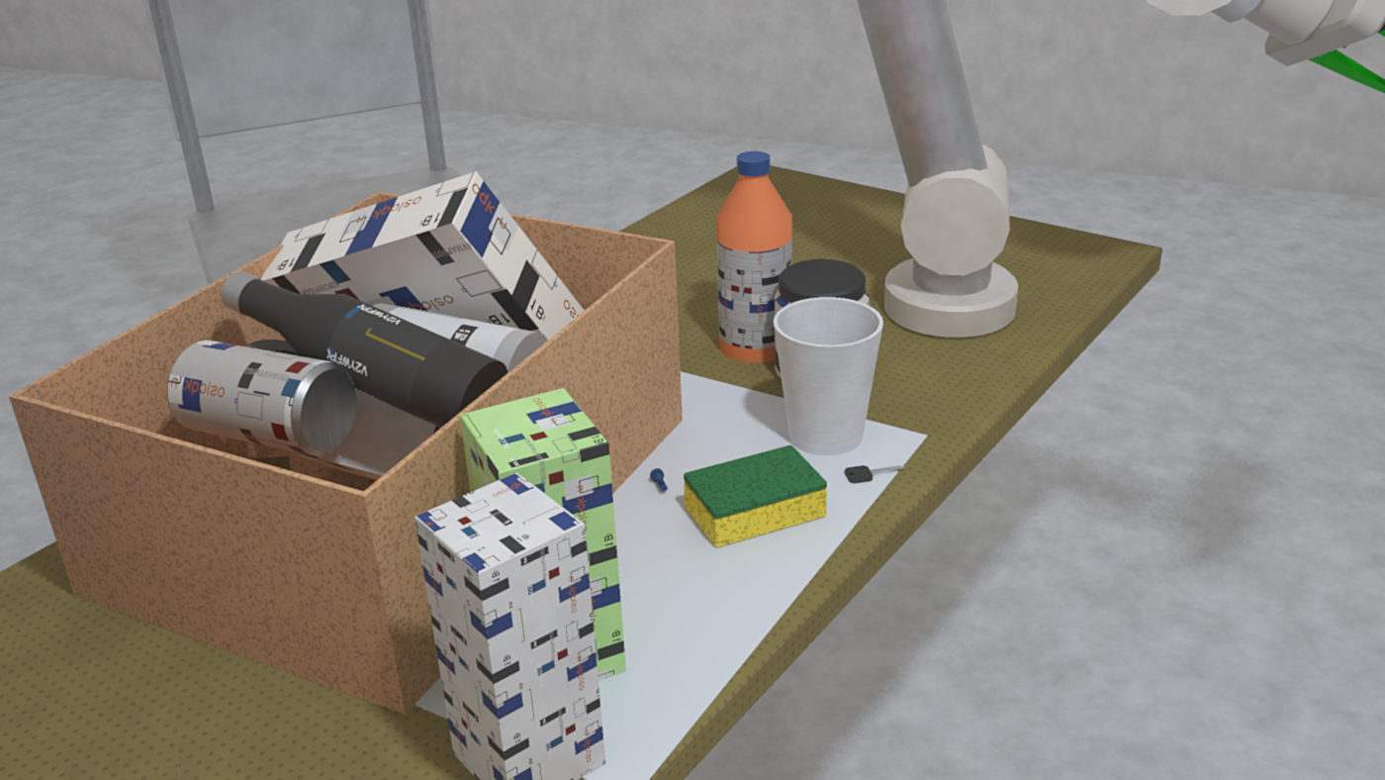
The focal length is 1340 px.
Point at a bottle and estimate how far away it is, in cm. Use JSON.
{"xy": [371, 347], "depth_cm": 94.2}
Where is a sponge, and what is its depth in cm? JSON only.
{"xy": [755, 495], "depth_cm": 101.6}
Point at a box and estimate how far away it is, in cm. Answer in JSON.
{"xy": [513, 633], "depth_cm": 73.3}
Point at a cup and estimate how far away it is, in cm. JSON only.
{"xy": [827, 372], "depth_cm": 107.0}
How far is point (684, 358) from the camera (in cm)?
127.7
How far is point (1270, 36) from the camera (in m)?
1.19
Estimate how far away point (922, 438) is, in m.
1.14
